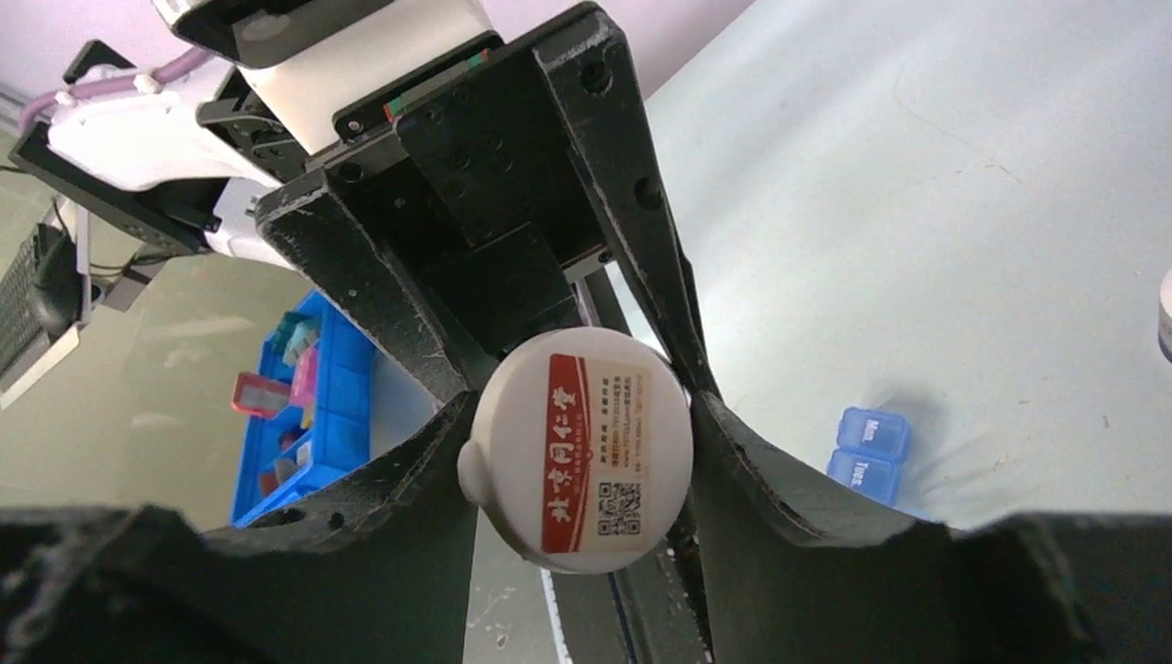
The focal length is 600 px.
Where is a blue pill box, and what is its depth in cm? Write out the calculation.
Position in the image: (872, 429)
Edge pixels: (869, 455), (880, 411)
Size in pixels = sqrt((880 - 869)^2 + (455 - 411)^2) = 45 px
True size: about 2.9 cm
Distance from the camera = focal length * true size / size in pixels = 600 * 2.9 / 45 = 38.7 cm
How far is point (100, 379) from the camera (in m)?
1.262
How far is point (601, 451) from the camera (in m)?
0.110
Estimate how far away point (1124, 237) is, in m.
0.351
